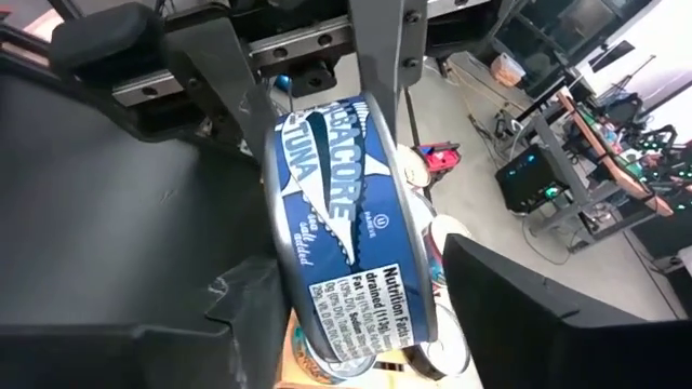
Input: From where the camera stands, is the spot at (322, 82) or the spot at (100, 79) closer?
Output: Between the spot at (322, 82) and the spot at (100, 79), the one closer to the camera is the spot at (100, 79).
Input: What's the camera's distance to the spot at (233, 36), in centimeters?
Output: From the viewpoint of this photo, the spot at (233, 36) is 13.1 cm away.
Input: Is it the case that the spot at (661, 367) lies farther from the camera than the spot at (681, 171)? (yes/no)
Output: No.
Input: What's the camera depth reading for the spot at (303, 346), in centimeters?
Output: The camera sees the spot at (303, 346) at a depth of 32.9 cm.
